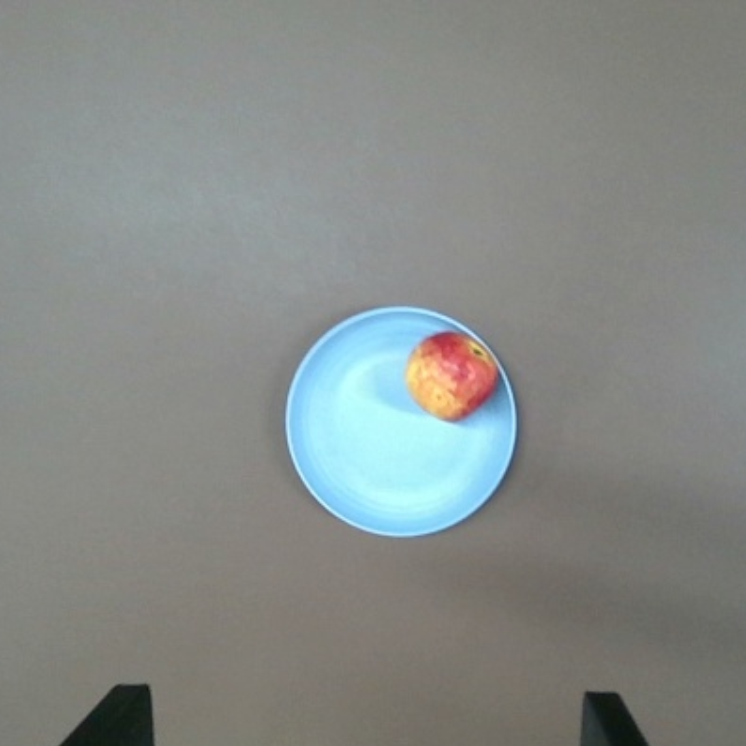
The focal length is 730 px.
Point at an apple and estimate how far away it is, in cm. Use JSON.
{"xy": [450, 373], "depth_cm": 57.1}
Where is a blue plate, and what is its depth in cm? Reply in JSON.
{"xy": [369, 450], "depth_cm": 65.4}
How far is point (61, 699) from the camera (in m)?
0.716
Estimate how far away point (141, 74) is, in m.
0.621
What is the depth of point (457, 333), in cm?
62.4
